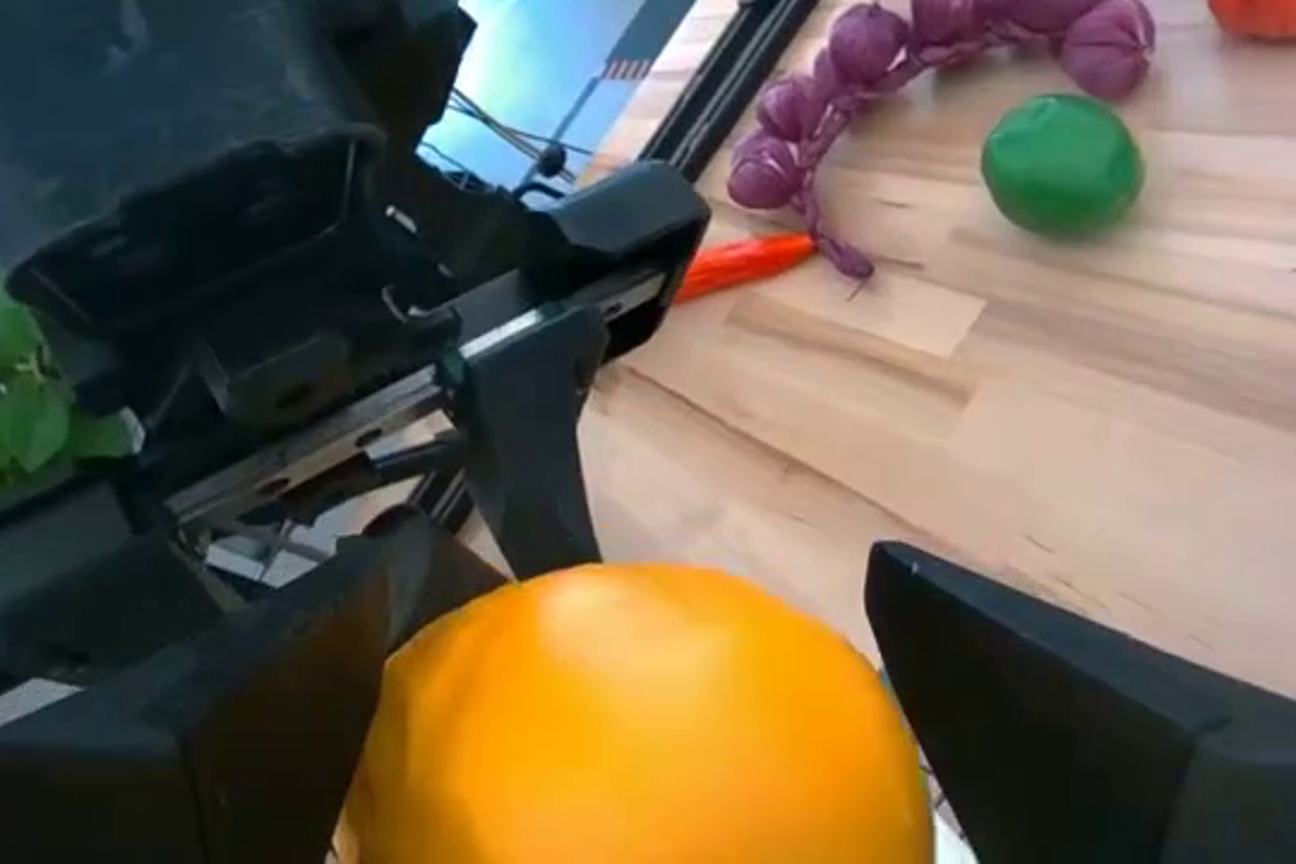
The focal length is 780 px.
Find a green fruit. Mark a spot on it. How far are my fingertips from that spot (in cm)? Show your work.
Where the fingertips would meet: at (644, 572), depth ≈ 10.9 cm
Green fruit: at (1062, 152), depth ≈ 39.4 cm
Ahead = object depth − fingertip depth = 39.4 − 10.9 = 28.5 cm
Right of the fingertips ≈ 24.2 cm
Down from the fingertips ≈ -16.5 cm
Distance = √(ahead² + right² + down²) = √(28.5² + 24.2² + (-16.5)²) = 40.9 cm
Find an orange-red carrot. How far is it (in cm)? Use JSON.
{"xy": [730, 265], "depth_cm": 58.1}
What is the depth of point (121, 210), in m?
0.091
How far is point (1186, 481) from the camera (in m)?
0.345
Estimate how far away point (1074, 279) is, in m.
0.419
